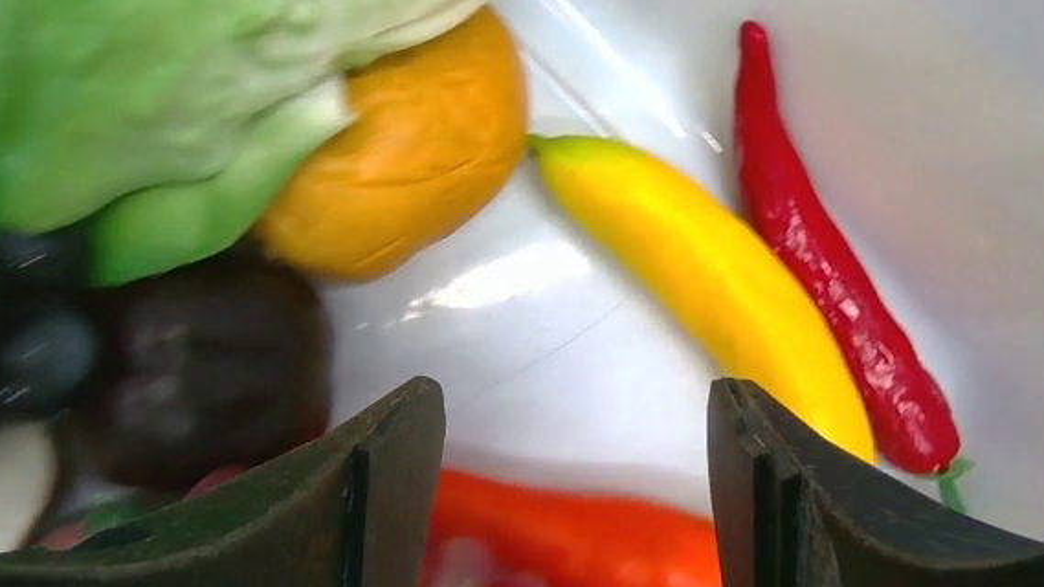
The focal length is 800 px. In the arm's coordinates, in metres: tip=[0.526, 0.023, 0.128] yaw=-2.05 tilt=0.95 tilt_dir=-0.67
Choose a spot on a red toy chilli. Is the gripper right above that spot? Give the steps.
Red toy chilli: pixel (905, 402)
Spot straight below the gripper: (498, 373)
Offset right in the picture ~ 0.129 m
Offset up in the picture ~ -0.012 m
Picture right, in the arm's axes = (cos(yaw), sin(yaw)) = (cos(-2.05), sin(-2.05)) = (-0.461, -0.887)
Picture up, in the arm's axes = (-sin(yaw), cos(yaw)) = (0.887, -0.461)
Move = offset right * picture right + offset up * picture up = 0.129 * (-0.461, -0.887) + (-0.012) * (0.887, -0.461) = (-0.070, -0.109) m
Target = tip + move = (0.526, 0.023) + (-0.070, -0.109) = (0.456, -0.086) m
Length of the move = sqrt((-0.070)**2 + (-0.109)**2) = 0.130 m
Lined up (within 0.02 m)? 0.130 >= 0.02, so no
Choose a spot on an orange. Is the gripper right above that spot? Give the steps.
Orange: pixel (413, 169)
Spot straight below the gripper: (498, 373)
Offset right in the picture ~ -0.028 m
Offset up in the picture ~ 0.051 m
Picture right, in the arm's axes = (cos(yaw), sin(yaw)) = (cos(-2.05), sin(-2.05)) = (-0.461, -0.887)
Picture up, in the arm's axes = (-sin(yaw), cos(yaw)) = (0.887, -0.461)
Move = offset right * picture right + offset up * picture up = -0.028 * (-0.461, -0.887) + 0.051 * (0.887, -0.461) = (0.058, 0.001) m
Target = tip + move = (0.526, 0.023) + (0.058, 0.001) = (0.584, 0.024) m
Length of the move = sqrt(0.058**2 + 0.001**2) = 0.058 m
Lined up (within 0.02 m)? 0.058 >= 0.02, so no
